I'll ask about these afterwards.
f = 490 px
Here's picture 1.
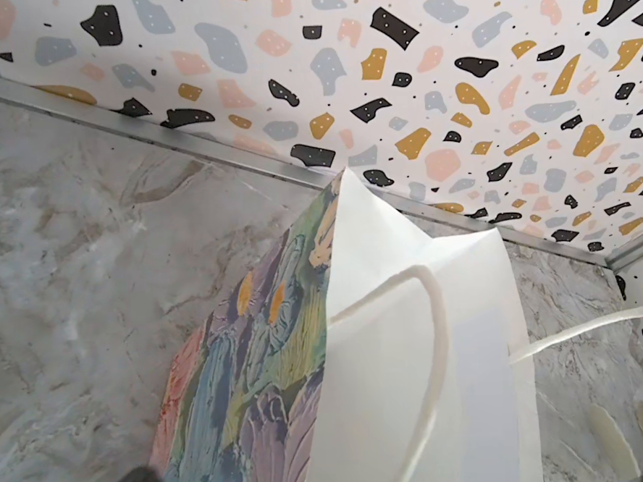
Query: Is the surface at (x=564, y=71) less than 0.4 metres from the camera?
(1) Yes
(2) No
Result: (2)
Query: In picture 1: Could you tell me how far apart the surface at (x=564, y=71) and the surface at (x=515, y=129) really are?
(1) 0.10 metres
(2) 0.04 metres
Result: (1)
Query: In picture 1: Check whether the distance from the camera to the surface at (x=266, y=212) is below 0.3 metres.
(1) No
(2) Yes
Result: (1)
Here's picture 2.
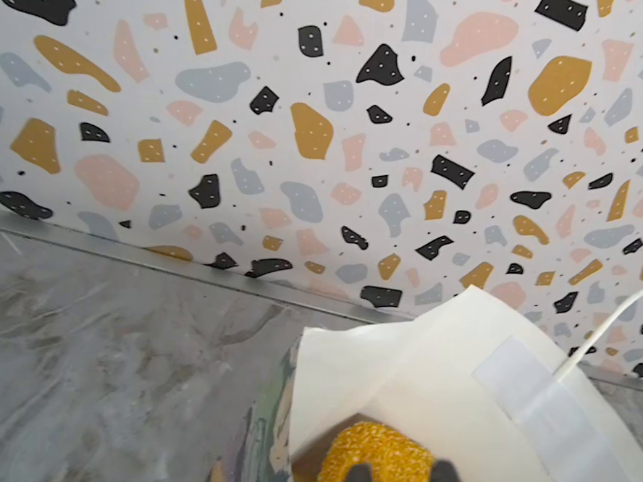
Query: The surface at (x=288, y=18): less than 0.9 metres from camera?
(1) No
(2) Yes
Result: (2)
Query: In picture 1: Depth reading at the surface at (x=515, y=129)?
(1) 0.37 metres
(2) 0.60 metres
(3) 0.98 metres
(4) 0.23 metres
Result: (2)
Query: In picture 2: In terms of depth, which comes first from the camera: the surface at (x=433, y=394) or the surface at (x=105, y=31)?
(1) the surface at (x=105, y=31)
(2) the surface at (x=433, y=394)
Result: (2)
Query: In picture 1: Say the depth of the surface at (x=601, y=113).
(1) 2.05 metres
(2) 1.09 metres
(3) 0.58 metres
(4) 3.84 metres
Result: (3)
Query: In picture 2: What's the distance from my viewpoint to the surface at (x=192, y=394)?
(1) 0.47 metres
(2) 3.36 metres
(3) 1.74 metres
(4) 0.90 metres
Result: (1)
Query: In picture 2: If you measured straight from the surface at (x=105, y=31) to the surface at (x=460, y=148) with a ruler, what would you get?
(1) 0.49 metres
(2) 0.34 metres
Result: (2)
